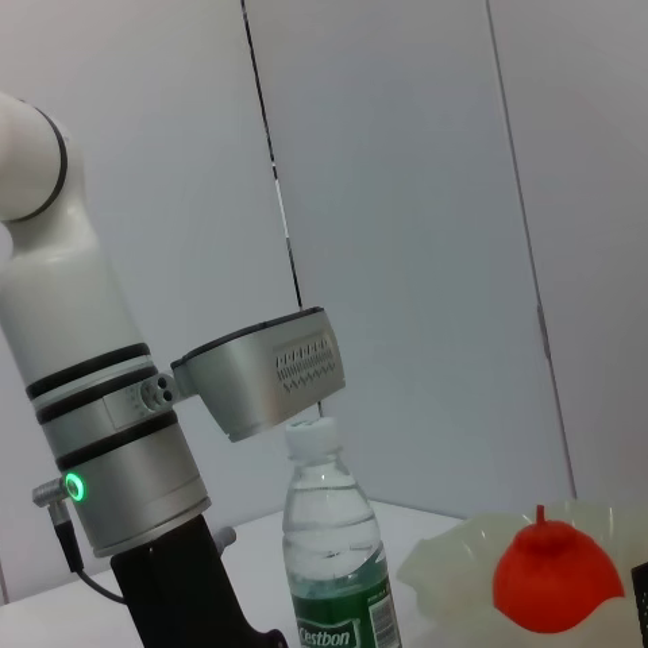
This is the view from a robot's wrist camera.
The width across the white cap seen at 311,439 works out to 3.0cm.
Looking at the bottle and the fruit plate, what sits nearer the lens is the bottle.
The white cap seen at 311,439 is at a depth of 47.8cm.
